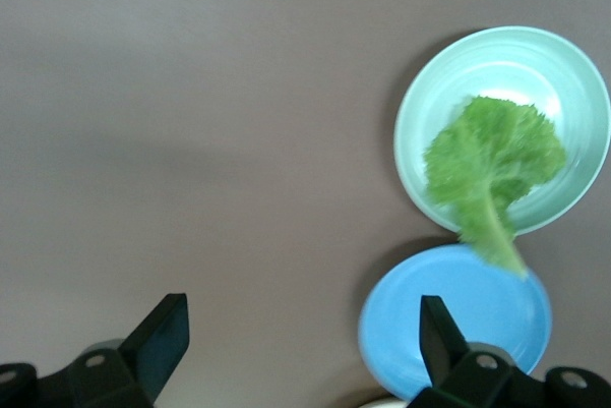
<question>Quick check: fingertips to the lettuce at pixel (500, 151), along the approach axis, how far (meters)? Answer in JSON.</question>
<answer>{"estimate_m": 0.212}</answer>
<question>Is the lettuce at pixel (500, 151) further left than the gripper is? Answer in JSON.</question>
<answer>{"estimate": false}</answer>
